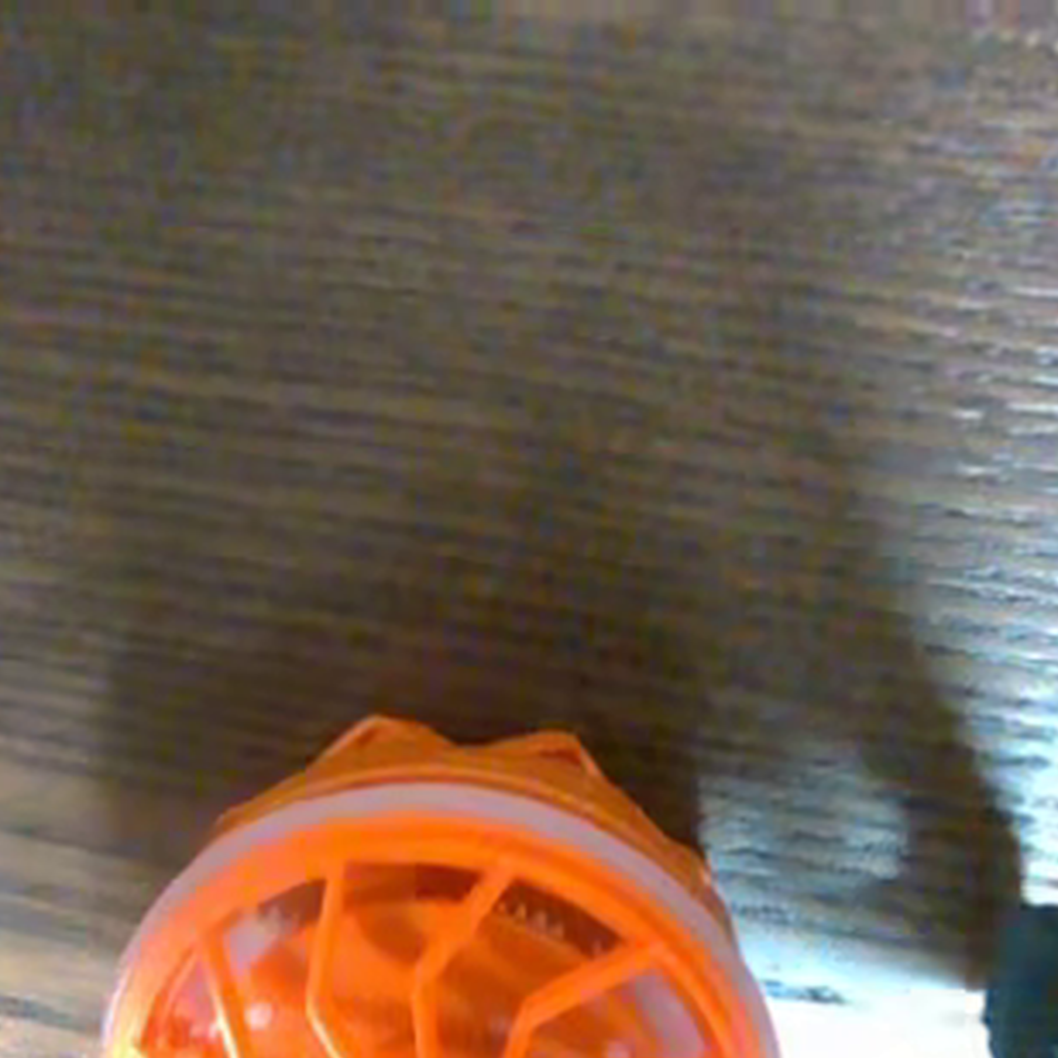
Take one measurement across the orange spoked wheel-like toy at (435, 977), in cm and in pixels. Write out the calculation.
Actual size ≈ 4.6 cm
Edge pixels: (125, 977), (750, 977)
Size in the image = 750 - 125 = 625 px
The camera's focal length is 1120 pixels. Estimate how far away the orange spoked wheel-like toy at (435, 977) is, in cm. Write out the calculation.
Depth = focal length * actual size / size in the image = 1120 * 4.6 / 625 = 8.2 cm
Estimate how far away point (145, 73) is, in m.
0.089
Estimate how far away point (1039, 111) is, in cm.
8.3
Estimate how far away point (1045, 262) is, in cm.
8.6
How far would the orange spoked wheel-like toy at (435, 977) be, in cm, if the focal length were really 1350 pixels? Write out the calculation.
Depth = focal length * actual size / size in the image = 1350 * 4.6 / 625 = 9.9 cm
